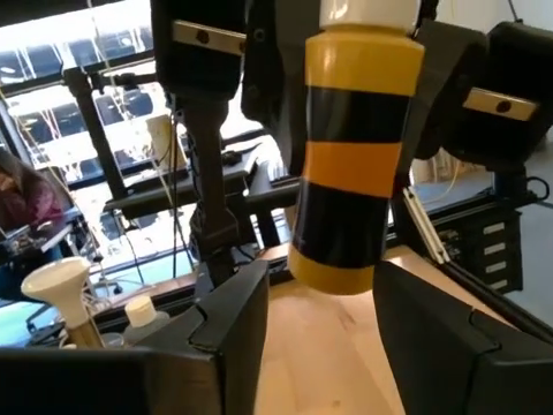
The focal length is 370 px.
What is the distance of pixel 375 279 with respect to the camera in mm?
103

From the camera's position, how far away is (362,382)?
0.429m

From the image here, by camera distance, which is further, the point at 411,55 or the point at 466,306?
the point at 411,55

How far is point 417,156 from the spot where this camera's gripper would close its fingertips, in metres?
0.100

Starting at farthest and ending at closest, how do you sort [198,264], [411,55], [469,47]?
1. [198,264]
2. [469,47]
3. [411,55]

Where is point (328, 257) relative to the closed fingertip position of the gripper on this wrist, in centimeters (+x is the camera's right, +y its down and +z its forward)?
(0.3, -0.5, 0.4)

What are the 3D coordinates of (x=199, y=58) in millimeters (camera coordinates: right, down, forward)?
(-37, -72, 181)

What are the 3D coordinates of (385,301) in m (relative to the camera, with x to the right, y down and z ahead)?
(0.028, 0.024, 0.094)

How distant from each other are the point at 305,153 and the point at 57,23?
3.410 meters

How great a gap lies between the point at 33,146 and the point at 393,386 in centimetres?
334.6

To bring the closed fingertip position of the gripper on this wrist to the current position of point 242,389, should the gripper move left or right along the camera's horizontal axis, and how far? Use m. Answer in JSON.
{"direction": "left", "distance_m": 0.020}

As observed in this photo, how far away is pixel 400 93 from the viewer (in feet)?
0.323

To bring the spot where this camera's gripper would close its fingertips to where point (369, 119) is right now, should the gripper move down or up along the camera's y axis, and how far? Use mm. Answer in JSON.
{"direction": "up", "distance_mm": 44}

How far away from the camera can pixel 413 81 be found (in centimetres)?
10.0

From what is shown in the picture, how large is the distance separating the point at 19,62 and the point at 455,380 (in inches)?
139.70

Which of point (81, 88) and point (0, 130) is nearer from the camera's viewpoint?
point (81, 88)

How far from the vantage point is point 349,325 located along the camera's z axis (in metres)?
0.534

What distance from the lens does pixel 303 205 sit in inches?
4.53

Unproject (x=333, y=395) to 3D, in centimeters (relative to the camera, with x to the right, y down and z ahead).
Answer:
(6.6, 21.6, 42.2)

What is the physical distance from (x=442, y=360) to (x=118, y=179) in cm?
122.3

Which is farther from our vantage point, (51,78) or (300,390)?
(51,78)

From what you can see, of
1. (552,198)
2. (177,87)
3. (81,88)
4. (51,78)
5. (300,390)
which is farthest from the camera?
(51,78)

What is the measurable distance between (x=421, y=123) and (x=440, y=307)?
7.6cm

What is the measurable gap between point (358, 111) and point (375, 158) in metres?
0.014

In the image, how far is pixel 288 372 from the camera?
475mm

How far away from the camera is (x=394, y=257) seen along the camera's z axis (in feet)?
2.254

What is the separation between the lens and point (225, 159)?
1.274m
